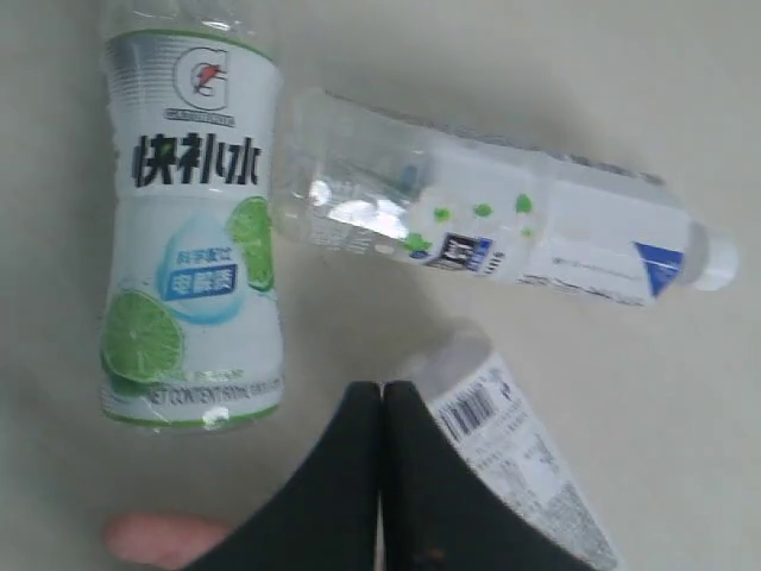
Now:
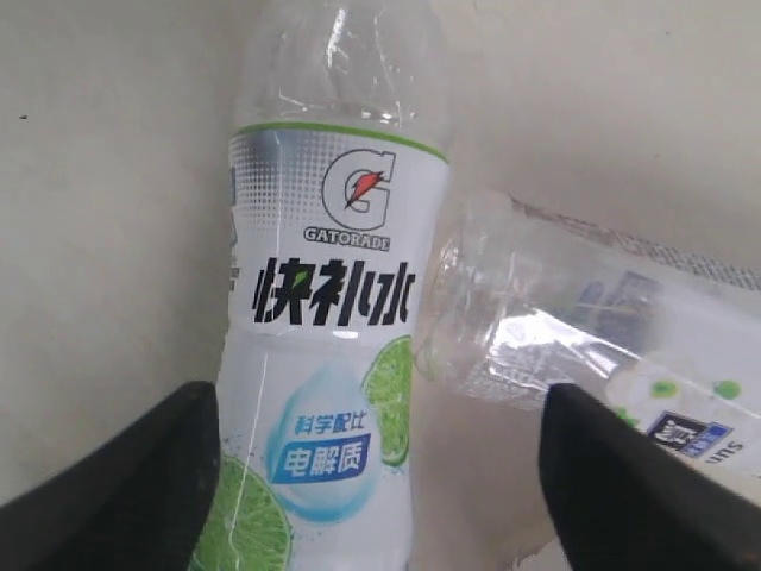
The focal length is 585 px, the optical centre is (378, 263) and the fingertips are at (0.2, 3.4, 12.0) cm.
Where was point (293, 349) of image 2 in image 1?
[168, 203]
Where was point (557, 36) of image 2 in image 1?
out of view
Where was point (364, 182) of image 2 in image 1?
[206, 73]
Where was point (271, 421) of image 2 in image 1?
[158, 257]
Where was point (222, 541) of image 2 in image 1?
[131, 348]
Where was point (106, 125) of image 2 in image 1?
out of view
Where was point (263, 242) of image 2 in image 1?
[134, 124]
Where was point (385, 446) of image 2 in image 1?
[250, 275]
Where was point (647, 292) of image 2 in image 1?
[423, 148]
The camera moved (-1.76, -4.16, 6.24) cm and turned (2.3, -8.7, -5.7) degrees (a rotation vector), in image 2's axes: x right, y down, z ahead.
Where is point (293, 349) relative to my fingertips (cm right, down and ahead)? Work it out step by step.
Same point in image 1: (168, 203)
Lens distortion: small
Corrected for the turn = (168, 203) rotated by (-2.3, 8.7, 5.7) degrees = (270, 213)
Shift in y = 213 - 349 = -136 px
Pixels from centre = 213 - 263 = -50 px
Depth = (focal length * move down - pixels from centre * move ahead) / shift = (585 * (-4.16) - (-50) * 6.24) / (-136) = (-2433.6 - (-312)) / (-136) = -2121.6 / (-136) = 15.6 cm
Right of the camera = (x - centre x) * depth / focal length = (293 - 378) * 15.6 / 585 = -2.3 cm
Down from the camera = (y - centre y) * depth / focal length = (349 - 263) * 15.6 / 585 = 2.3 cm
Offset = (right, down, depth) - fingertips = (-2.3, 2.3, 15.6) - (0.2, 3.4, 12.0) = (-2.5, -1.1, 3.6) cm
Between the fingers? no
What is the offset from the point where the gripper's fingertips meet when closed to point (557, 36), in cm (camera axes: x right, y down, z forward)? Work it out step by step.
Same point in image 1: out of view, so can't triangulate
Depth by eye: about 23.4 cm
Right of the camera = (x - centre x) * depth / focal length = (557 - 378) * 23.4 / 585 = 7.2 cm
Down from the camera = (y - centre y) * depth / focal length = (36 - 263) * 23.4 / 585 = -9.1 cm
Offset = (right, down, depth) - fingertips = (7.2, -9.1, 23.4) - (0.2, 3.4, 12.0) = (7.0, -12.5, 11.4) cm
Between the fingers? no
